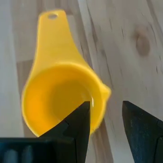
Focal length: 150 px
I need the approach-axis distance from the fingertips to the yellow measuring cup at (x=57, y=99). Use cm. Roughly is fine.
4 centimetres
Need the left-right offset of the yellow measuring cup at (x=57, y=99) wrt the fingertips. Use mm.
48 millimetres left
